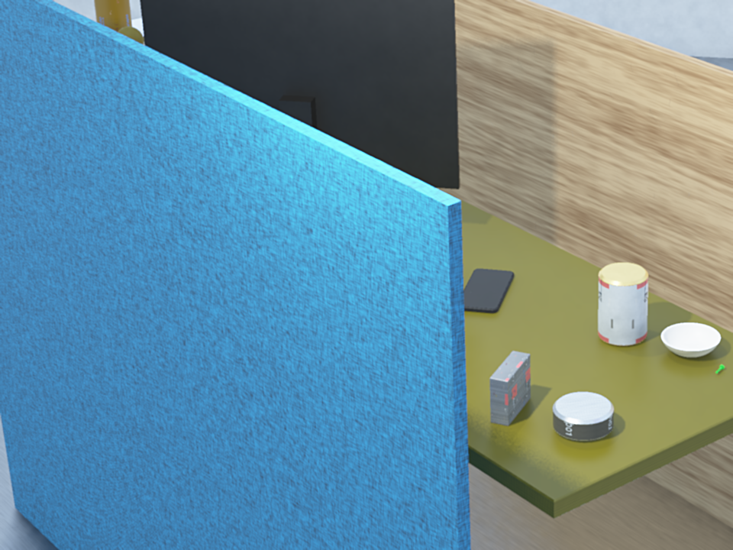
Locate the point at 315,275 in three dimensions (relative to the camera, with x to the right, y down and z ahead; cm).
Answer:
(-6.7, 0.1, 246.4)

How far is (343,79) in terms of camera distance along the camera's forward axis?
3.039 metres

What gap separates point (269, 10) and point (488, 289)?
1.885 feet

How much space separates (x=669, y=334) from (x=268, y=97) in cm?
77.6

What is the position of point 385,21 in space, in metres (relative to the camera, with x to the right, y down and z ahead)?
(0.030, -0.405, 2.974)

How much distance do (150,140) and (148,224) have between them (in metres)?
0.154

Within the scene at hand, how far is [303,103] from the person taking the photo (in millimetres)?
3048

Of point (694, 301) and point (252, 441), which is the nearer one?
point (252, 441)

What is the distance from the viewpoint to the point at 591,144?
140.66 inches

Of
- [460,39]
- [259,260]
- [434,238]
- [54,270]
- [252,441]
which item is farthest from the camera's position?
[460,39]

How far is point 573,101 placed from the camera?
357.9 centimetres

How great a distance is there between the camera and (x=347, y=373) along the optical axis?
2475 mm

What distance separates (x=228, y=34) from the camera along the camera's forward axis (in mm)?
3059

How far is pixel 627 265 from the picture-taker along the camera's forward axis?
283.6 centimetres

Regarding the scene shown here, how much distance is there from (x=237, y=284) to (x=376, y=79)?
53.3cm

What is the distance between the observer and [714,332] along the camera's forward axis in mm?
2816

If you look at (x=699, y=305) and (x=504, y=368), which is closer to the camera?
(x=504, y=368)
